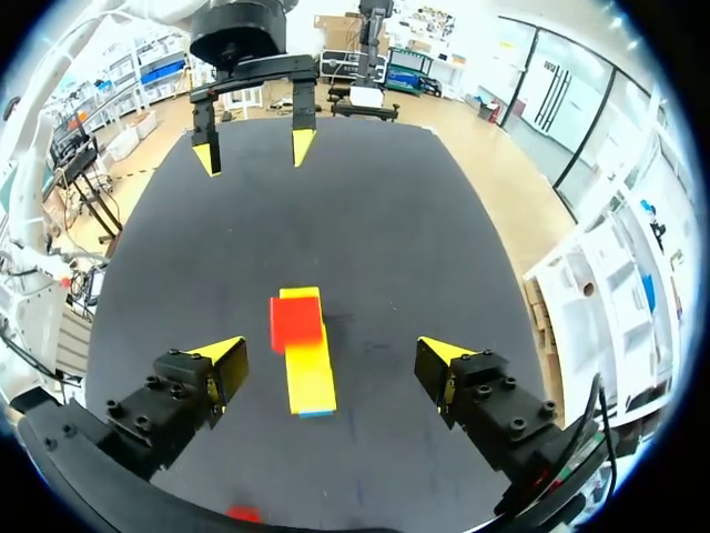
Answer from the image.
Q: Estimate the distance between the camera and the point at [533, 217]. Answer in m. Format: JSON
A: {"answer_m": 1.7}
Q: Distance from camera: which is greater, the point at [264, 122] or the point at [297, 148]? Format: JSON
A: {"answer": "point at [264, 122]"}
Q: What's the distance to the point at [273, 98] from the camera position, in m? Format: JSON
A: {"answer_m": 2.4}
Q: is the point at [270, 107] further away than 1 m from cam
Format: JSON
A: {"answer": true}
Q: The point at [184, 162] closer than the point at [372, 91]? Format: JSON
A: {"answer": true}
